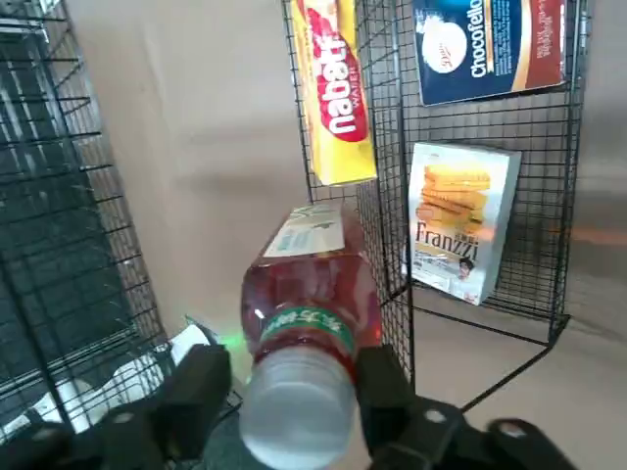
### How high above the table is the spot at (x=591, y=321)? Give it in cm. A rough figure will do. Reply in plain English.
The spot at (x=591, y=321) is 0cm above the table.

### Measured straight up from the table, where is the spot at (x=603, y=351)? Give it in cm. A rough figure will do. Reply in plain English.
Relative to the table, the height of the spot at (x=603, y=351) is 0cm.

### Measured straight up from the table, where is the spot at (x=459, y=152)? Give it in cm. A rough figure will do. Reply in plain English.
Relative to the table, the height of the spot at (x=459, y=152) is 4cm.

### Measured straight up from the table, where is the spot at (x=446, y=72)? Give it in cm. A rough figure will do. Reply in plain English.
Measured up from the table, the spot at (x=446, y=72) is at 6cm.

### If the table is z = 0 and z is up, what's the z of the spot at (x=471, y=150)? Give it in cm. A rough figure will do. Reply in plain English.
The spot at (x=471, y=150) is 4cm above the table.

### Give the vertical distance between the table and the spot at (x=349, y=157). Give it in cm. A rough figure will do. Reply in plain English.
Relative to the table, the height of the spot at (x=349, y=157) is 21cm.

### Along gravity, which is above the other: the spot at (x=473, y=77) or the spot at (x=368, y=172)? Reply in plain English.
The one that's higher is the spot at (x=368, y=172).

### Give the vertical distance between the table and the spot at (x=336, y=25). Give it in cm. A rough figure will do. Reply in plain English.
The spot at (x=336, y=25) is 21cm above the table.

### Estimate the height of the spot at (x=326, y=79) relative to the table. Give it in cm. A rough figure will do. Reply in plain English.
Measured up from the table, the spot at (x=326, y=79) is at 22cm.

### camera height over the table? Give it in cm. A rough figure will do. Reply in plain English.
The lens's height over the table is 40cm.

